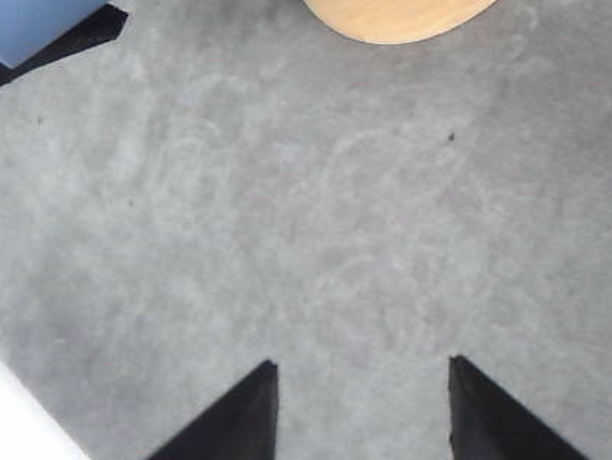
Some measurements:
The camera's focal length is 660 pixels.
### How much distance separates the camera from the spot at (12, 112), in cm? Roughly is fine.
The spot at (12, 112) appears at a camera distance of 48 centimetres.

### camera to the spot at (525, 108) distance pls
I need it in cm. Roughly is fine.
The spot at (525, 108) is at a depth of 27 centimetres.

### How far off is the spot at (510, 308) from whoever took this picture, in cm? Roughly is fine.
The spot at (510, 308) is at a depth of 27 centimetres.

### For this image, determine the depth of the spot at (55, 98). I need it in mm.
Along the camera's viewing axis, the spot at (55, 98) is 458 millimetres out.

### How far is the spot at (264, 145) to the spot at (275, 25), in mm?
A straight line from the spot at (264, 145) to the spot at (275, 25) would be 64 millimetres long.

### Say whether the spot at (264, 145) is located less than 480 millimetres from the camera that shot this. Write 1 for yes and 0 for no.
1

